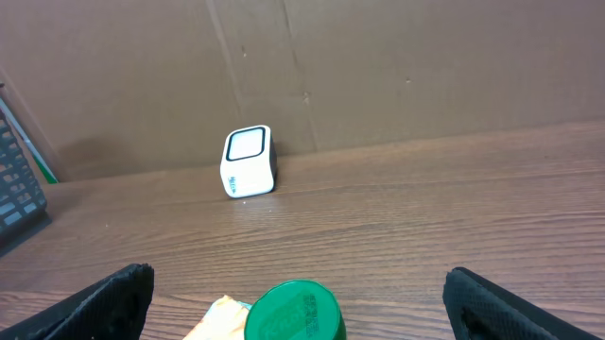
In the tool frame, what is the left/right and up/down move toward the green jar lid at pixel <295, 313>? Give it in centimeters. left 0.3 / down 10.1
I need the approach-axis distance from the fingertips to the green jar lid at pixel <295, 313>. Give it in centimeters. 7.4
